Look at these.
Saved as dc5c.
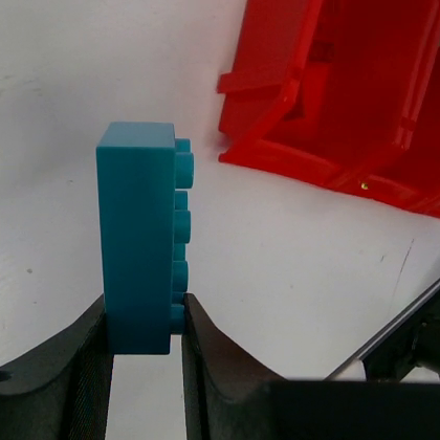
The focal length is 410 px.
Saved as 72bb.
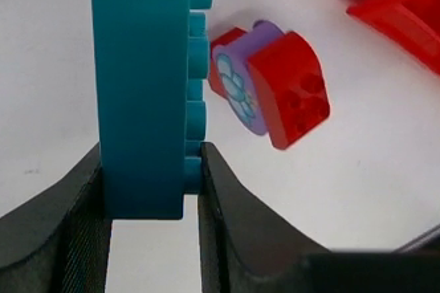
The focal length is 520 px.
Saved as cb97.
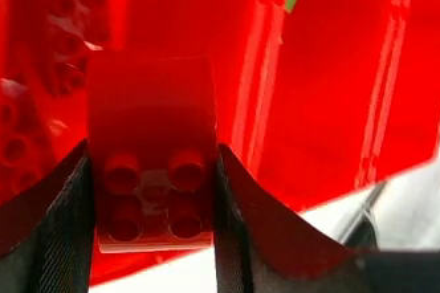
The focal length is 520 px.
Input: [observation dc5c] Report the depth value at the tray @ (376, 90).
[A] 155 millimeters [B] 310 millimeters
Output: [B] 310 millimeters
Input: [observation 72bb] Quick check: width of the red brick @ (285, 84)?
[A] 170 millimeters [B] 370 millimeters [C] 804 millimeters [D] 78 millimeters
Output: [D] 78 millimeters
